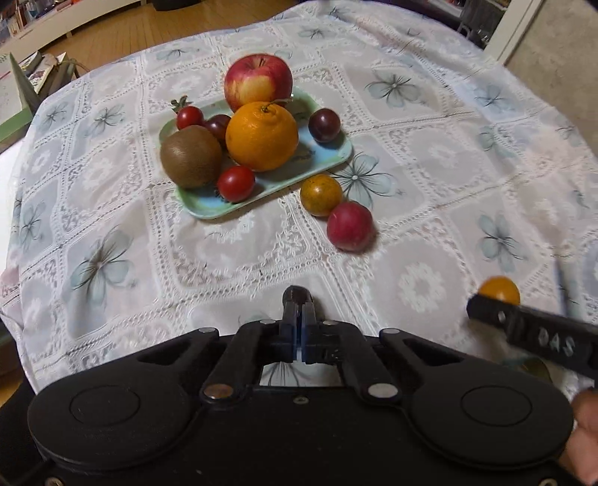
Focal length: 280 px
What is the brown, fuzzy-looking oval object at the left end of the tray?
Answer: It is a kiwi fruit.
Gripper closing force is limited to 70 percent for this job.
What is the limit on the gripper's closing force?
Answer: 70 percent
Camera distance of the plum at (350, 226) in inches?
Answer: About 8.8 inches.
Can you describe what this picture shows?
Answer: A black gripper reaches over a table with a floral, lace-patterned cloth, where assorted fruit and small tomatoes sit on and around a pale green-blue tray.
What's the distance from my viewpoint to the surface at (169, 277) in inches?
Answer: About 8.2 inches.
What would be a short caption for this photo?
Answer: Gripper facing fruit on a table
